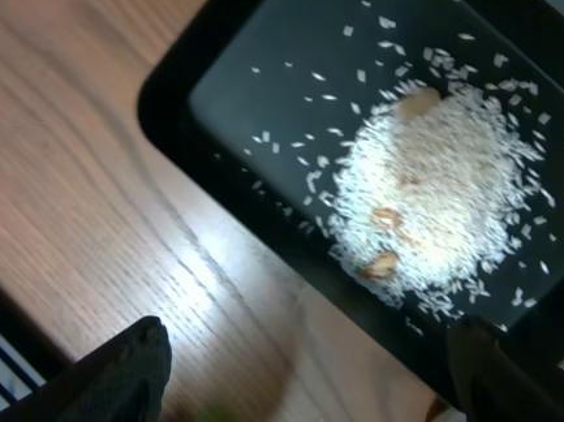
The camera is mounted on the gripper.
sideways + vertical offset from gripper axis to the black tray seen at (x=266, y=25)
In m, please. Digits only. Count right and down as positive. [-0.024, -0.048]
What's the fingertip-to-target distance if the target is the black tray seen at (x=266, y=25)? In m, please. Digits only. 0.210
